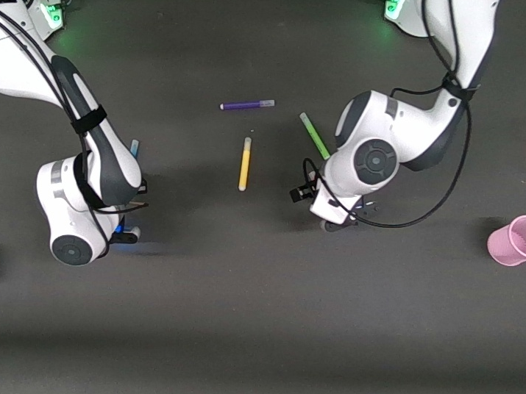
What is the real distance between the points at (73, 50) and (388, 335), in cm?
101.9
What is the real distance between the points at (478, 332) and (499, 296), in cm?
9.0
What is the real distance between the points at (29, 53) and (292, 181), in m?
0.64
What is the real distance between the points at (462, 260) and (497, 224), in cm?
12.3
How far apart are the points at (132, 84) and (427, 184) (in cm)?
74.9
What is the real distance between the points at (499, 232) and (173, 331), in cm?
73.0
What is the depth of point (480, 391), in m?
0.93
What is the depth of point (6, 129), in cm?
118.6
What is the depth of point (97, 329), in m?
1.01
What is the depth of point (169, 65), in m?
1.23
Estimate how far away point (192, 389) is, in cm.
96.2
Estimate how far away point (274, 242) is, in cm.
105.9
